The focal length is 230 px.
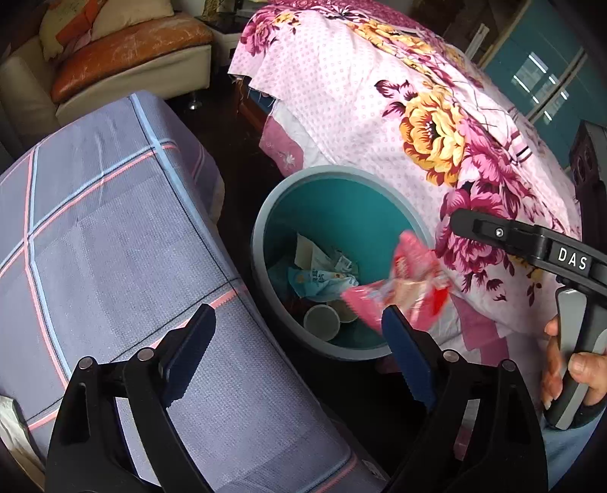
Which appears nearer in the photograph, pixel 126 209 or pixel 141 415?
pixel 141 415

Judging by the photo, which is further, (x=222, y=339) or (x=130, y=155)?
(x=130, y=155)

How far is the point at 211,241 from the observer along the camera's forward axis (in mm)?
159

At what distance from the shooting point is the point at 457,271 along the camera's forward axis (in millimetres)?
246

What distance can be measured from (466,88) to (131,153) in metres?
0.485

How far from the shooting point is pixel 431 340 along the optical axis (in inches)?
3.06

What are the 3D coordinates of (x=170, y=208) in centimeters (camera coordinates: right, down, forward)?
(-9.6, -2.9, 15.8)

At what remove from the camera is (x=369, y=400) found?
42.4cm

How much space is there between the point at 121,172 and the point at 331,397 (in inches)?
20.30

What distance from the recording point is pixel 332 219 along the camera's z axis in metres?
0.383

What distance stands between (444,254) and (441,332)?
0.518ft

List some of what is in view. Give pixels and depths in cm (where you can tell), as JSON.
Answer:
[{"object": "teal cabinet panes", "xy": [538, 79]}, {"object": "floral bedsheet", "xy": [379, 94], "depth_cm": 24.8}]

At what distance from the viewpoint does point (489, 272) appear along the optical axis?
22.2 centimetres

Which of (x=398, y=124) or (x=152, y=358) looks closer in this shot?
(x=152, y=358)

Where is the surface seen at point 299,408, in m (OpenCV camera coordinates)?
(0.002, 0.107, 0.128)

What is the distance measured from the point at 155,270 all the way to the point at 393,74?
13.99 inches

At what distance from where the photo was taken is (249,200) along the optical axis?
2.599ft

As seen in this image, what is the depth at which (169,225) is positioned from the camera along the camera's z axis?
153 millimetres
